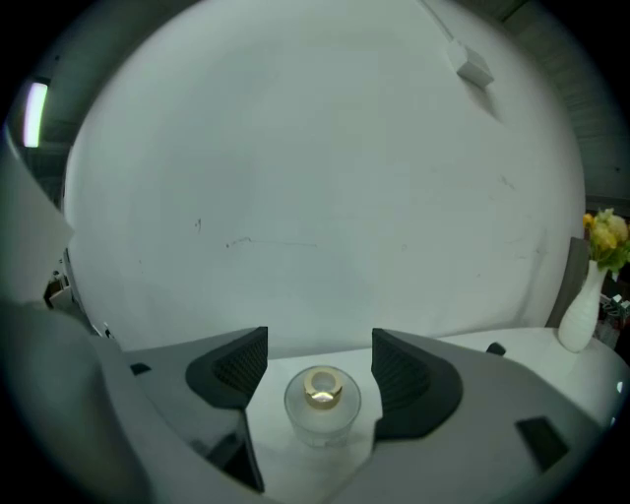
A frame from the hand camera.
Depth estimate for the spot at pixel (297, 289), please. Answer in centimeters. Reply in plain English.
The camera is separated from the spot at pixel (297, 289) by 21 cm.
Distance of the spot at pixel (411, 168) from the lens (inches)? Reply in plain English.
The depth of the spot at pixel (411, 168) is 6 in.
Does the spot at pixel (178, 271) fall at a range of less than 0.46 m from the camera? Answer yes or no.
yes
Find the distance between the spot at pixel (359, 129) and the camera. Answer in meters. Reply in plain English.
From the lens, the spot at pixel (359, 129) is about 0.15 m away.
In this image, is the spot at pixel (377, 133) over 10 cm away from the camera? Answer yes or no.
yes
